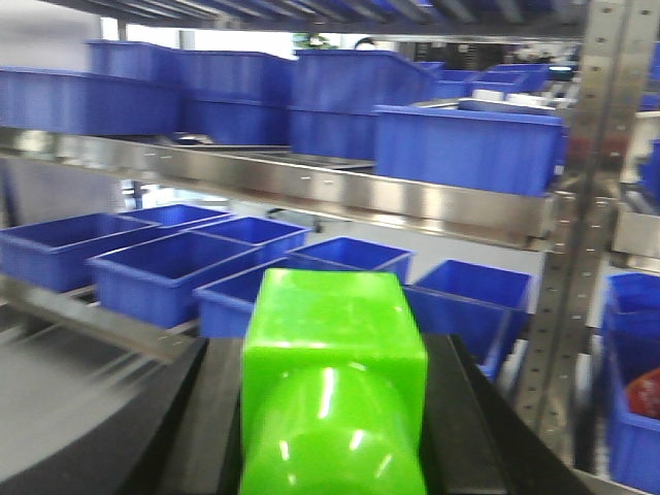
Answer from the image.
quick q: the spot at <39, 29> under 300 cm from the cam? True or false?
true
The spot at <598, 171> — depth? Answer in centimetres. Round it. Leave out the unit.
102
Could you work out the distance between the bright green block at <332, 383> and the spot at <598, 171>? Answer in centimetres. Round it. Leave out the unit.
110
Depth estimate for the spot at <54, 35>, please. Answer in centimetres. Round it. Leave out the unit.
197
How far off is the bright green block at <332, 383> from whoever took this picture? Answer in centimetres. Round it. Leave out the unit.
9
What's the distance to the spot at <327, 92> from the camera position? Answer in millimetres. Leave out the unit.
1574
